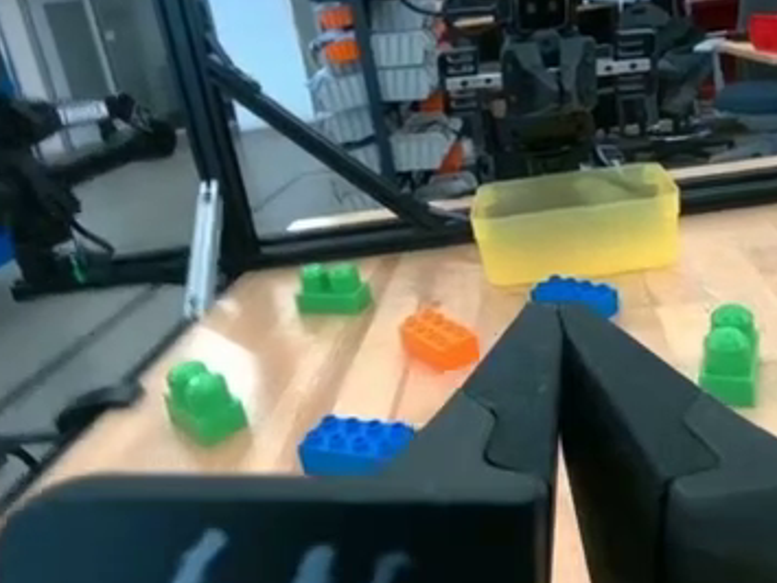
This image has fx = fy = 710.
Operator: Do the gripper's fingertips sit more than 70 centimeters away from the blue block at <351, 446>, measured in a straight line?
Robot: no
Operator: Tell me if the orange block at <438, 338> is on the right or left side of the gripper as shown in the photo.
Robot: left
